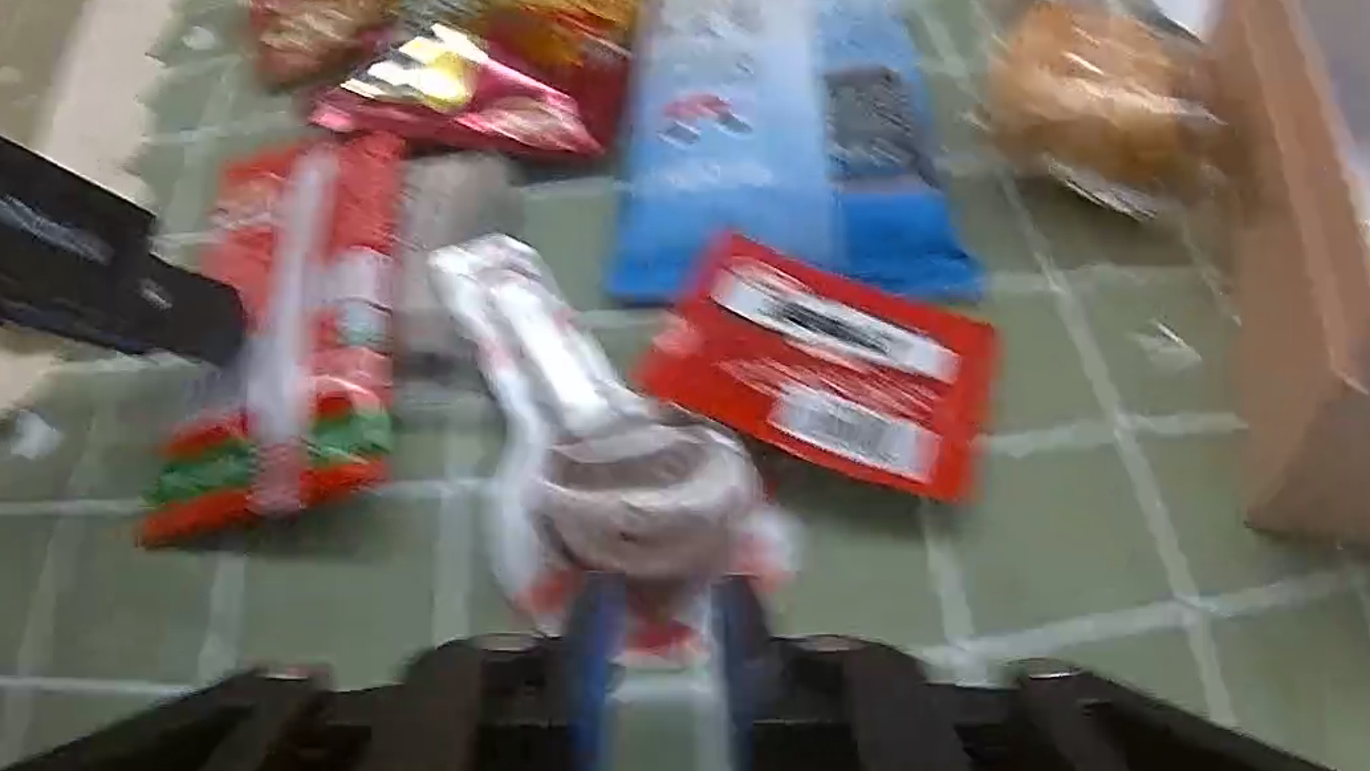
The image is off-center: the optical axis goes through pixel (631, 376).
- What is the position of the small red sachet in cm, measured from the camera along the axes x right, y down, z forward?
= (3.7, -0.1, 22.4)
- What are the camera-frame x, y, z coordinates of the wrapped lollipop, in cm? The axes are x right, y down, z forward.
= (-0.3, 2.6, 20.1)
